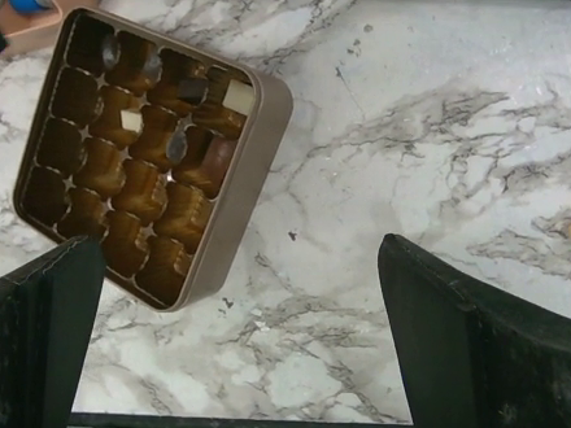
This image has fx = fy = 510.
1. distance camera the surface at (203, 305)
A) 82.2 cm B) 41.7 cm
B)
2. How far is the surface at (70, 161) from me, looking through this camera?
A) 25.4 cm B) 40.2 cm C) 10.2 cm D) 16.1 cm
B)
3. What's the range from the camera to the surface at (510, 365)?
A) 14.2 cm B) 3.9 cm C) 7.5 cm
C)
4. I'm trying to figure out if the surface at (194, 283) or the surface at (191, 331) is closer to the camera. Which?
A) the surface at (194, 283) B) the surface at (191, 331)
A)
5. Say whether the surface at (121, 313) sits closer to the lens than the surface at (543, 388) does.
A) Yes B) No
B)
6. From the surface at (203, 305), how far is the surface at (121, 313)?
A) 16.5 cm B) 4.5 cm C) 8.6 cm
C)
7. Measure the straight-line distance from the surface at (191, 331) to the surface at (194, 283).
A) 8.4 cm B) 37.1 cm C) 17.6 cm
A)
